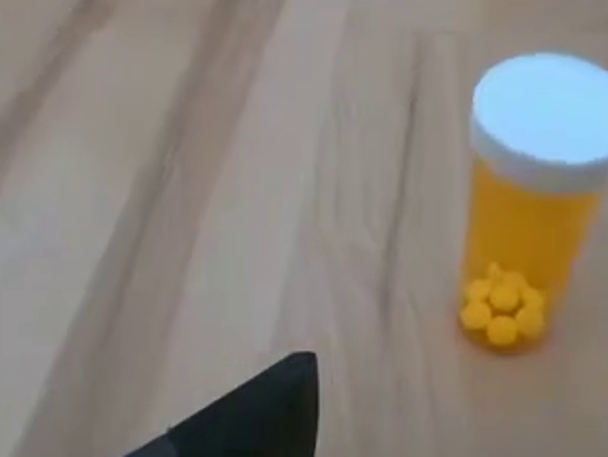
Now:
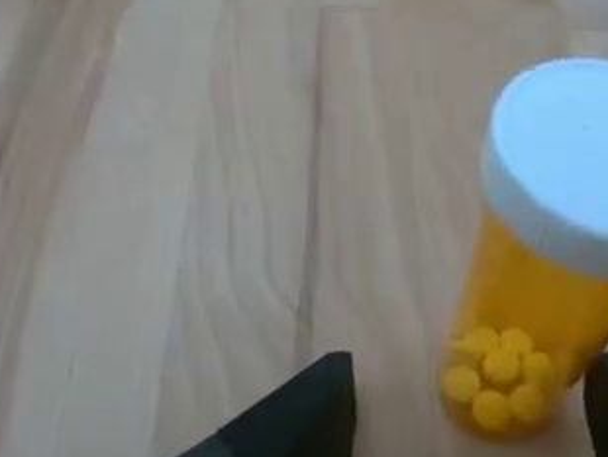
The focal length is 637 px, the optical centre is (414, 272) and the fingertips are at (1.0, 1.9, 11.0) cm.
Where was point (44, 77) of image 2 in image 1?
[210, 81]
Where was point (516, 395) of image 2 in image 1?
[520, 316]
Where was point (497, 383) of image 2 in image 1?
[504, 310]
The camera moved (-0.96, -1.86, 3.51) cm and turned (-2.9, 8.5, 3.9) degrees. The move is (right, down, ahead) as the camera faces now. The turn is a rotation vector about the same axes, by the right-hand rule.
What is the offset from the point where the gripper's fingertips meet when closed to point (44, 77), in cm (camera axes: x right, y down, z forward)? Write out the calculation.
Match in image 1: (210, 81)
Lens distortion: small, but there's too little parallax to triangulate reliably
Depth ≈ 14.7 cm
Right of the camera ≈ -8.7 cm
Down from the camera ≈ -4.6 cm
From the fingertips = (right, down, depth) - fingertips = (-8.7, -4.6, 14.7) - (1.0, 1.9, 11.0) = (-9.7, -6.5, 3.7) cm
If I closed now, would that point be between the fingertips? no
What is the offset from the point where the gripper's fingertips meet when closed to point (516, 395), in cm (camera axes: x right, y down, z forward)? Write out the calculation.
Match in image 1: (520, 316)
Lens distortion: small
Without the rotation = (520, 316) rotated by (2.9, -8.5, -3.9) degrees = (426, 279)
Parallax in y = 279 - 395 = -116 px
Pixels from centre = 279 - 272 = 7 px
Depth = (focal length × move down - pixels from centre × move ahead) / parallax = (637 × (-1.86) - 7 × 3.51) / (-116) = (-1184.82 - 24.57) / (-116) = -1209.39 / (-116) = 10.4 cm
Right of the camera = (x - centre x) × depth / focal length = (516 - 414) × 10.4 / 637 = 1.7 cm
Down from the camera = (y - centre y) × depth / focal length = (395 - 272) × 10.4 / 637 = 2.0 cm
From the fingertips = (right, down, depth) - fingertips = (1.7, 2.0, 10.4) - (1.0, 1.9, 11.0) = (0.7, 0.1, -0.6) cm
If I closed now, would that point be between the fingertips? yes
